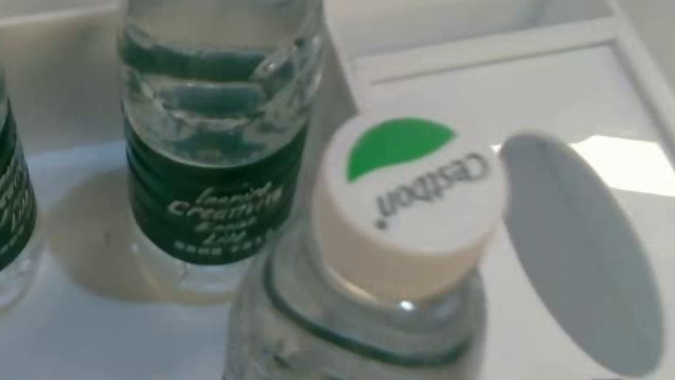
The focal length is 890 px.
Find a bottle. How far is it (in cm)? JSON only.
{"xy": [221, 45], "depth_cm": 22.6}
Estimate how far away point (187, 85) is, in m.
0.236
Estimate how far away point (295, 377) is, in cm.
18.9
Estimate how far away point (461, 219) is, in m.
0.146
